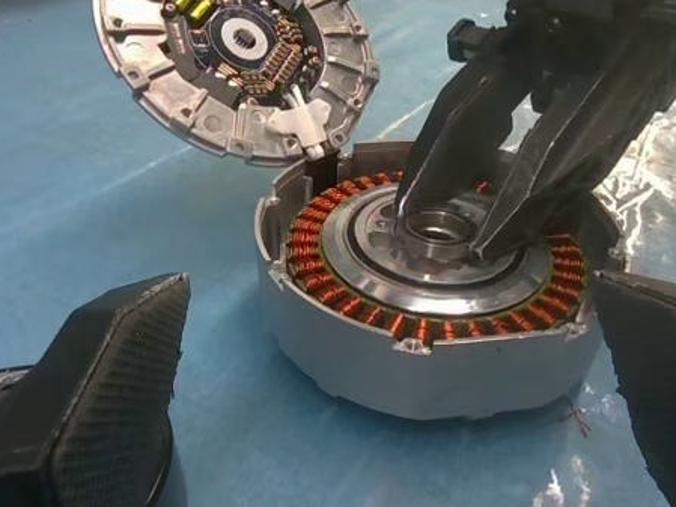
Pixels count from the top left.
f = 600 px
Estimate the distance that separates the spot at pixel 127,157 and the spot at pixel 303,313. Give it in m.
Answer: around 0.16 m
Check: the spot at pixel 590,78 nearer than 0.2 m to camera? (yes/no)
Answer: yes
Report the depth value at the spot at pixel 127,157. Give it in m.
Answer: around 0.25 m
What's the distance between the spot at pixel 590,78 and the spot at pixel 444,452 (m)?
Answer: around 0.10 m
